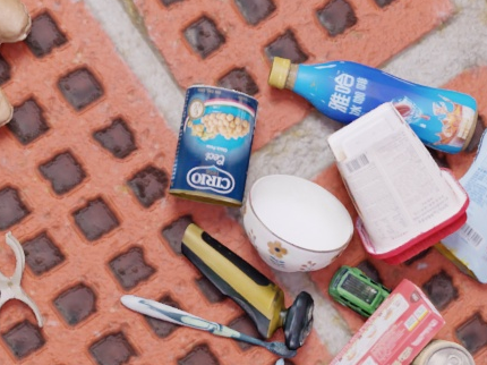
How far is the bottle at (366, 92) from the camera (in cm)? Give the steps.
Edge pixels: (271, 70), (476, 129)
True span parallel to the image plane: about 22.3 cm
Apparent span = sqrt((476 - 271)^2 + (129 - 70)^2) = 213 px
Focal length: about 1040 px
Depth = focal length * true span / apparent span = 1040 * 22.3 / 213 = 108.9 cm
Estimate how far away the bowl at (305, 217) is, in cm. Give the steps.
Edge pixels: (242, 225), (354, 225)
True span parallel to the image plane: about 11.4 cm
Apparent span = 354 - 242 = 112 px
Depth = focal length * true span / apparent span = 1040 * 11.4 / 112 = 105.9 cm
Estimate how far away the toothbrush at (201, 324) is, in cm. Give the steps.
Edge pixels: (120, 299), (295, 352)
True span parallel to the image plane: about 18.9 cm
Apparent span = sqrt((295 - 120)^2 + (352 - 299)^2) = 183 px
Depth = focal length * true span / apparent span = 1040 * 18.9 / 183 = 107.4 cm
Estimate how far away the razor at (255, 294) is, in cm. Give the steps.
Edge pixels: (181, 248), (311, 328)
True span parallel to the image plane: about 15.6 cm
Apparent span = sqrt((311 - 181)^2 + (328 - 248)^2) = 153 px
Depth = focal length * true span / apparent span = 1040 * 15.6 / 153 = 106.0 cm
